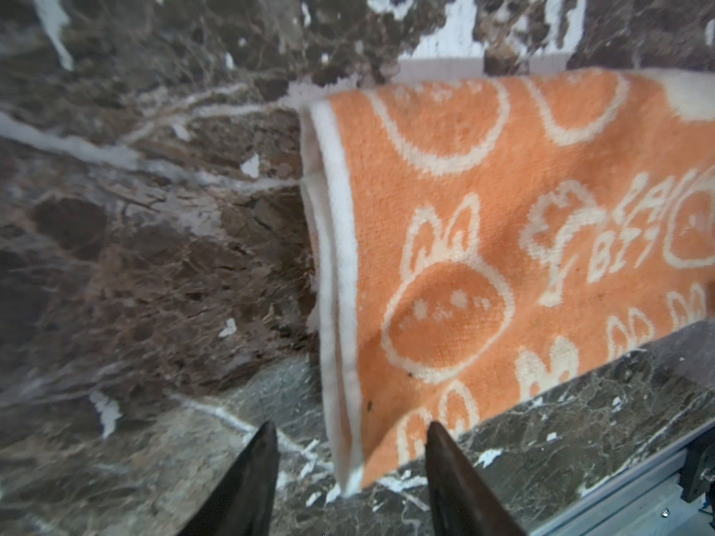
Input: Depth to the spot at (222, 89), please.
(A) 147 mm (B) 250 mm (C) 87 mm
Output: C
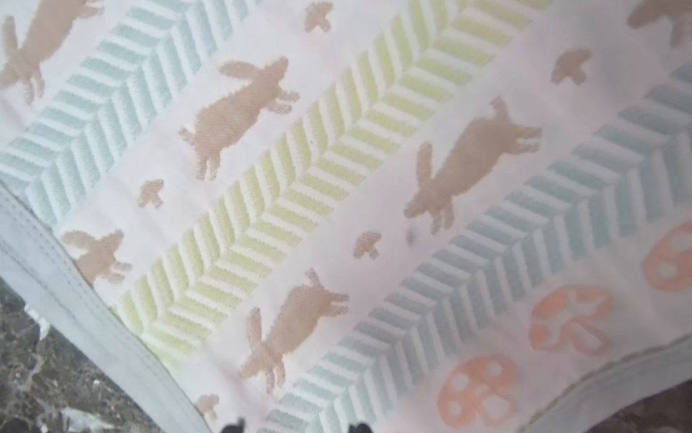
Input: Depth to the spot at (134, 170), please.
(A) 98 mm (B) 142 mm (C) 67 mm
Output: B
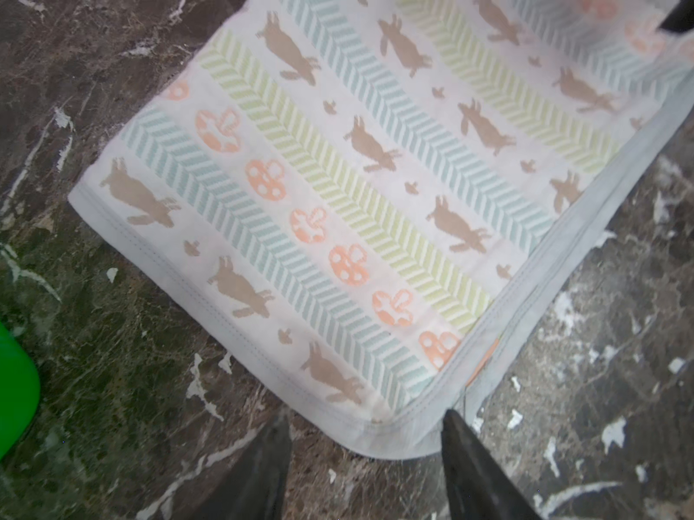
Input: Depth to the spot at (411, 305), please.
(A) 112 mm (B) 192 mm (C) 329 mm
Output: B
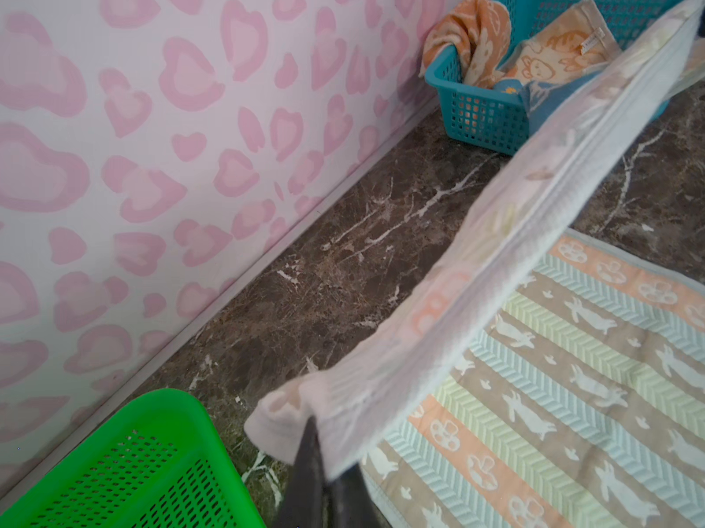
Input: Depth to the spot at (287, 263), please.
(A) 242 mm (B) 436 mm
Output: B
